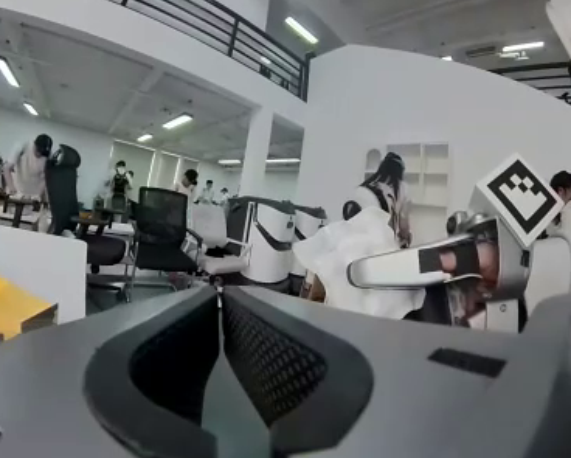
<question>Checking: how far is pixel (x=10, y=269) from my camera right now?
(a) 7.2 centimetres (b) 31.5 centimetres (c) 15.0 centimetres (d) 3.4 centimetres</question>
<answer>b</answer>
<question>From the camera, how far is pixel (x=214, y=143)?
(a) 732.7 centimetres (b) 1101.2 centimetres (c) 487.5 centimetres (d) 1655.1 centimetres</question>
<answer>c</answer>
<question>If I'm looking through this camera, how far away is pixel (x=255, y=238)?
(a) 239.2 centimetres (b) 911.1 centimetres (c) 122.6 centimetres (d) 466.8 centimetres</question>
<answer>a</answer>
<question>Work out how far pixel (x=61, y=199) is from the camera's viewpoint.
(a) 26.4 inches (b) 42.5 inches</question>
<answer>b</answer>
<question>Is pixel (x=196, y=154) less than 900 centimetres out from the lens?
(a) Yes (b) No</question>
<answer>a</answer>
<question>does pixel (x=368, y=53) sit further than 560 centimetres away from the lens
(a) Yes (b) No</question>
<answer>b</answer>
